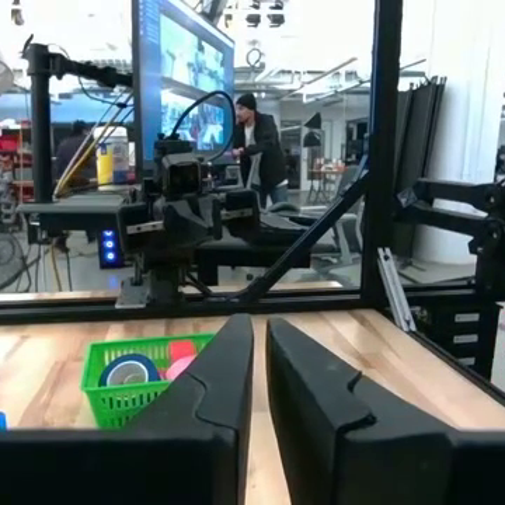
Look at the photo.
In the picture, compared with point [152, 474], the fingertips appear higher.
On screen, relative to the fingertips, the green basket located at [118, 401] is lower.
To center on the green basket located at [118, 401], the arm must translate left.
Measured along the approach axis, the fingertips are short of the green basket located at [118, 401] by 28.9 cm.
